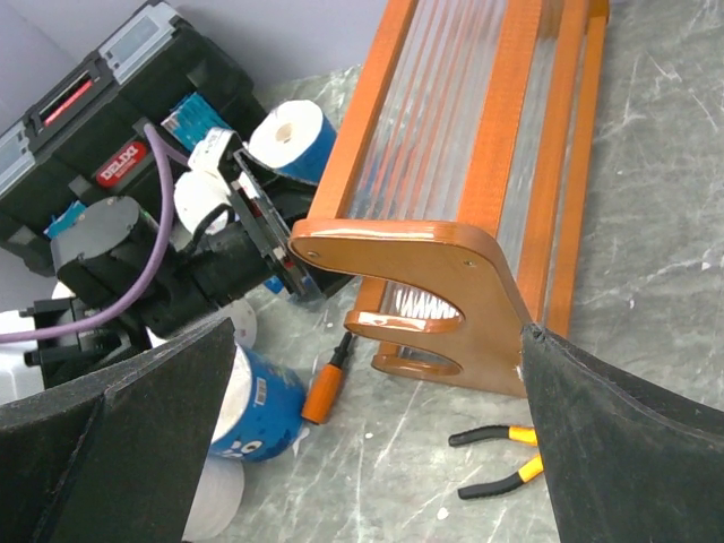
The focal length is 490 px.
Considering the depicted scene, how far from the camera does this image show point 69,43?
89.8 cm

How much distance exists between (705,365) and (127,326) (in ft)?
1.55

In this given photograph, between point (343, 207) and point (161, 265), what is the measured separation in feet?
0.55

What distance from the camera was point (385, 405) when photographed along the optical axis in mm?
518

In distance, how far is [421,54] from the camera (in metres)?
0.31

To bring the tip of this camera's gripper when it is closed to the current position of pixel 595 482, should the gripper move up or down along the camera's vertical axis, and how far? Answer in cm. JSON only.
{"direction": "down", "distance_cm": 2.2}

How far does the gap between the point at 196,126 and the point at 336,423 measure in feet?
1.49

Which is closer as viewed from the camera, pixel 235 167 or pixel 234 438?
pixel 235 167

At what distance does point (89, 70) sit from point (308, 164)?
14.78 inches

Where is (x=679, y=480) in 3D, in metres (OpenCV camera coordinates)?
(0.043, 0.028, 0.063)

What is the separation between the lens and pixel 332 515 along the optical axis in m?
0.49

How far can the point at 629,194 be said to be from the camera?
0.50 m

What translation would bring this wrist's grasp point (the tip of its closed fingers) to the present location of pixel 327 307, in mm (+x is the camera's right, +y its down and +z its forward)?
(-45, 26, 459)

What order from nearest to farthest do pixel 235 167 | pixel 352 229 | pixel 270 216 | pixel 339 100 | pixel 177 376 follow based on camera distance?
pixel 177 376
pixel 352 229
pixel 270 216
pixel 235 167
pixel 339 100

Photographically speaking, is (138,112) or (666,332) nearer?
(666,332)

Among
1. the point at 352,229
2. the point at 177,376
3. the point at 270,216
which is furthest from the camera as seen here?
the point at 270,216

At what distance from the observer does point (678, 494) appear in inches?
2.50

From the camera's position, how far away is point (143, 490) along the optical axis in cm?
10.1

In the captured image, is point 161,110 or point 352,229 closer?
point 352,229

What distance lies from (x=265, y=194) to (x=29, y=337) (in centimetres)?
19.1

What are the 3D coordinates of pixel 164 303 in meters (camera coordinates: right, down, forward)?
(-0.150, 0.024, 0.383)

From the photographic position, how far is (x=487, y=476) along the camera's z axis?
44.3 centimetres

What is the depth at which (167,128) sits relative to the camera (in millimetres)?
689

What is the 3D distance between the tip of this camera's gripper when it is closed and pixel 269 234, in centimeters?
23.2

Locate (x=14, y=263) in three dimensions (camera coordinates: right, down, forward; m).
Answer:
(-0.563, -0.014, 0.825)

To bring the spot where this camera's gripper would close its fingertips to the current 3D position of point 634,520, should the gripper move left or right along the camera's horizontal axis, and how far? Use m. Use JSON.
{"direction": "right", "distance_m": 0.040}
